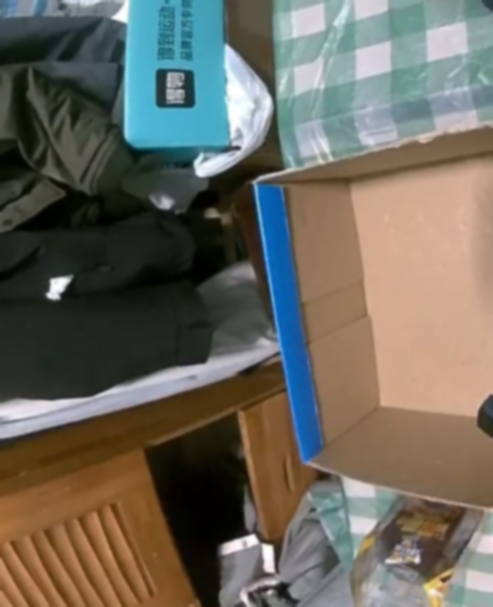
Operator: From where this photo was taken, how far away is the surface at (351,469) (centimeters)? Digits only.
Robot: 32.6
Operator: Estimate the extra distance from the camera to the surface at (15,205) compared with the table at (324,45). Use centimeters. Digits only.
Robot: 19.3
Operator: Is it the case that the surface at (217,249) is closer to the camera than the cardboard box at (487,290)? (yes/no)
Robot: no
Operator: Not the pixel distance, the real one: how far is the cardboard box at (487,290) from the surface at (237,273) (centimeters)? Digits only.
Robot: 62.9
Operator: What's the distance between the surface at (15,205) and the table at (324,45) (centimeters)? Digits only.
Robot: 44.5
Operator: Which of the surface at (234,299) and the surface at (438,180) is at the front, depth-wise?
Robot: surface at (438,180)
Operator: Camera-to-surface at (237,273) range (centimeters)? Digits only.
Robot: 90.5
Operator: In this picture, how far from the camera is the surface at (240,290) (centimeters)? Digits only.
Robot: 88.8
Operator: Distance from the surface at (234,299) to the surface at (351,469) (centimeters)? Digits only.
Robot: 56.7
